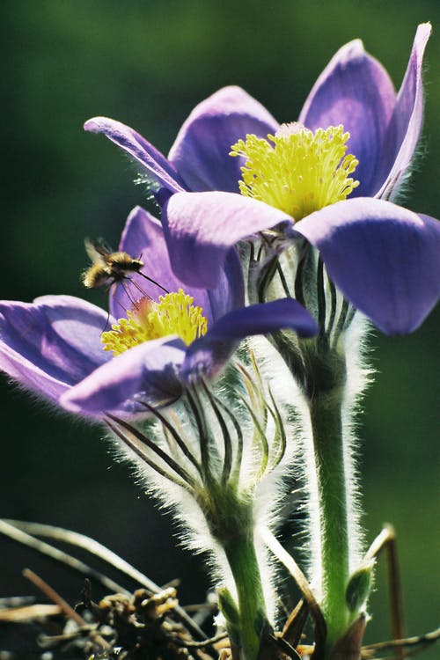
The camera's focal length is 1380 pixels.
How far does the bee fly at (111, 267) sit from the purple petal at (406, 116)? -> 60 millimeters
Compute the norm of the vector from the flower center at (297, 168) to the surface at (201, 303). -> 31 millimeters
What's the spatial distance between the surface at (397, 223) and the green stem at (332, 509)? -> 49 millimeters
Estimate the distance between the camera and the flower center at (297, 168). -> 253 millimeters
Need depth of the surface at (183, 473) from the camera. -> 219 millimeters
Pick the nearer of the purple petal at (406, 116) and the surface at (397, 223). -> the surface at (397, 223)
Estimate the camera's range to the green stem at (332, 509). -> 221 millimeters
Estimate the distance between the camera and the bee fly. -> 248 millimeters
